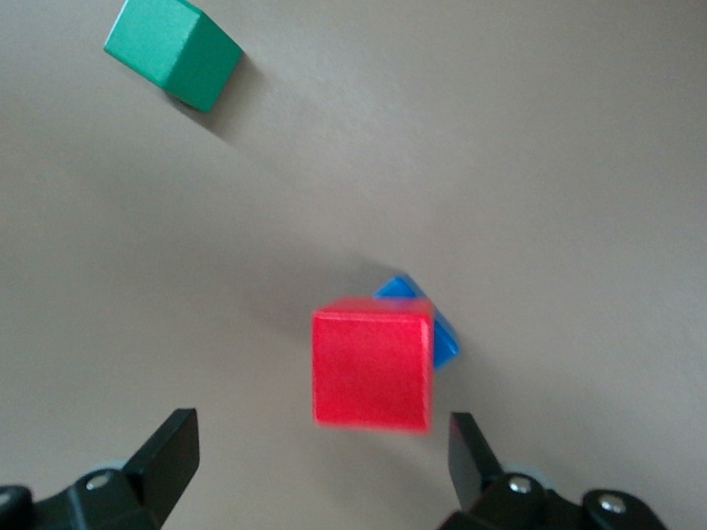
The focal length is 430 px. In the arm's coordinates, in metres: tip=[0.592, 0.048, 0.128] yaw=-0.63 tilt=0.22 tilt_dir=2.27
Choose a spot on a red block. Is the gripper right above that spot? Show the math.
Red block: at (371, 345)
Going straight down, the gripper lands at: (341, 401)
Gap right in the image ≈ 0.014 m
Gap up in the image ≈ 0.025 m
Image right, in the arm's axes = (cos(yaw), sin(yaw)) = (cos(-0.63), sin(-0.63)) = (0.808, -0.589)
Image up, in the arm's axes = (-sin(yaw), cos(yaw)) = (0.589, 0.808)
Move = gap right * image right + gap up * image up = 0.014 * (0.808, -0.589) + 0.025 * (0.589, 0.808) = (0.026, 0.012) m
New position = tip + move = (0.592, 0.048) + (0.026, 0.012) = (0.618, 0.060) m
Distance to move = sqrt(0.026^2 + 0.012^2) = 0.029 m
Lined up (within 0.02 m)? 0.029 >= 0.02, so no
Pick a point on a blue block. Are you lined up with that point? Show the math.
Blue block: at (401, 286)
Going straight down, the gripper lands at: (341, 401)
Gap right in the image ≈ 0.019 m
Gap up in the image ≈ 0.042 m
Image right, in the arm's axes = (cos(yaw), sin(yaw)) = (cos(-0.63), sin(-0.63)) = (0.808, -0.589)
Image up, in the arm's axes = (-sin(yaw), cos(yaw)) = (0.589, 0.808)
Move = gap right * image right + gap up * image up = 0.019 * (0.808, -0.589) + 0.042 * (0.589, 0.808) = (0.040, 0.023) m
New position = tip + move = (0.592, 0.048) + (0.040, 0.023) = (0.632, 0.071) m
Distance to move = sqrt(0.040^2 + 0.023^2) = 0.046 m
Lined up (within 0.02 m)? 0.046 >= 0.02, so no
